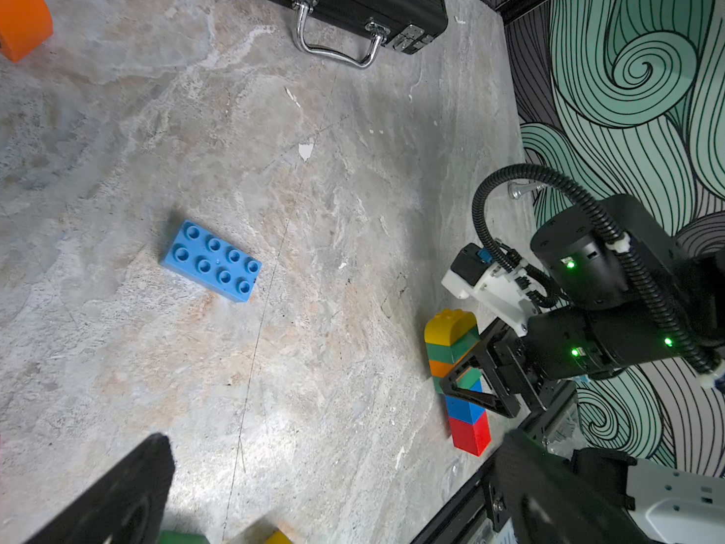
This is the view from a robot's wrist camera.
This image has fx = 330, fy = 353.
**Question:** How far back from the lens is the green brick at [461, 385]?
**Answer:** It's about 14.7 inches away.

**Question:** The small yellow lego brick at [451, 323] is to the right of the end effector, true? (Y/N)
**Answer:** Y

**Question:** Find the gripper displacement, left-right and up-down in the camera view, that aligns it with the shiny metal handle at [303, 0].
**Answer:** Just 1.1 inches to the left and 5.7 inches up.

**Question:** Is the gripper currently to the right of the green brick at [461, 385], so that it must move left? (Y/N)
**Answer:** N

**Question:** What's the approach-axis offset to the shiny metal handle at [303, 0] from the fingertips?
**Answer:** 12.2 inches in the pointing direction.

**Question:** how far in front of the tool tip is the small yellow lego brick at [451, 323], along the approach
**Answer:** Close to 9.4 inches.

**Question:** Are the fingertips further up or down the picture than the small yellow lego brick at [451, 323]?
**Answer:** The fingertips are further down in the picture.

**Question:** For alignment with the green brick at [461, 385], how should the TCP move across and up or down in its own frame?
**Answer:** The sideways and vertical offset from the gripper's axis to the green brick at [461, 385] is 5.6 inches to the right and 8.0 inches down.

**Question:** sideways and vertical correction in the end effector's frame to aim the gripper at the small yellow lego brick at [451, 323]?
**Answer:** To center the small yellow lego brick at [451, 323] on the tool axis, the gripper moves 5.2 inches to the right and 5.8 inches down.

